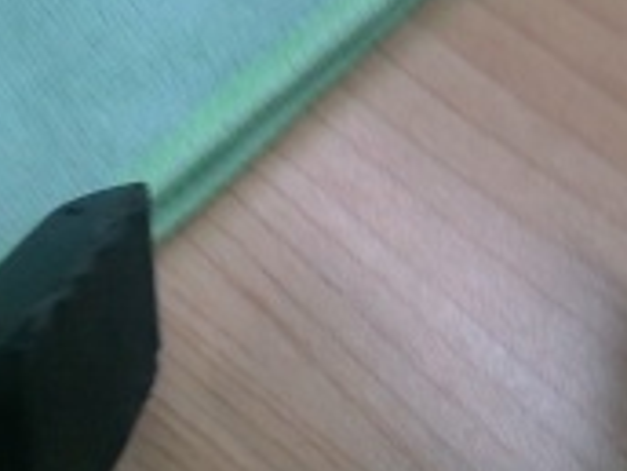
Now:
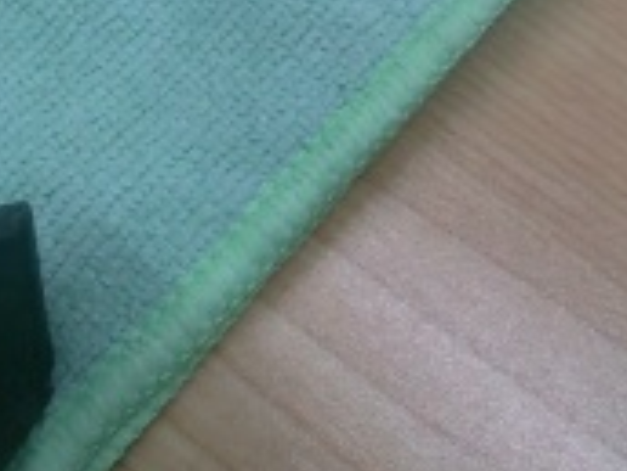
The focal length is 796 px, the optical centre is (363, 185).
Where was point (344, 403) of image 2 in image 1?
[470, 89]
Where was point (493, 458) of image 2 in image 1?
[575, 130]
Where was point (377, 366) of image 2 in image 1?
[495, 69]
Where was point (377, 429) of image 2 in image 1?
[493, 106]
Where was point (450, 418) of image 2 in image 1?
[545, 104]
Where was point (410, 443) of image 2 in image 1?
[516, 116]
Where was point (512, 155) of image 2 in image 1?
out of view
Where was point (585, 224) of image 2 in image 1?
out of view
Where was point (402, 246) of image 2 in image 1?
out of view
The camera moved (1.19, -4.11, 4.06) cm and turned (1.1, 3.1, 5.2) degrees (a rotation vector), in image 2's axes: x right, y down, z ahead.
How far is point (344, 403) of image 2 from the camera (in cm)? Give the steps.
Same point in image 1: (470, 89)
Lens distortion: small
Corrected for the turn = (470, 89) rotated by (-1.1, -3.1, -5.2) degrees = (418, 98)
Parallax in y = 98 − 403 = -305 px
Pixels from centre = 98 − 185 = -87 px
Depth = (focal length × move down − pixels from centre × move ahead) ÷ parallax = (796 × (-4.11) − (-87) × 4.06) ÷ (-305) = (-3271.56 − (-353.22)) ÷ (-305) = -2918.34 ÷ (-305) = 9.6 cm
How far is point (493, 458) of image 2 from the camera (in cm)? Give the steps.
Same point in image 1: (575, 130)
Lens distortion: small
Corrected for the turn = (575, 130) rotated by (-1.1, -3.1, -5.2) degrees = (524, 129)
Parallax in y = 129 − 458 = -329 px
Pixels from centre = 129 − 185 = -56 px
Depth = (focal length × move down − pixels from centre × move ahead) ÷ parallax = (796 × (-4.11) − (-56) × 4.06) ÷ (-329) = (-3271.56 − (-227.36)) ÷ (-329) = -3044.2 ÷ (-329) = 9.3 cm
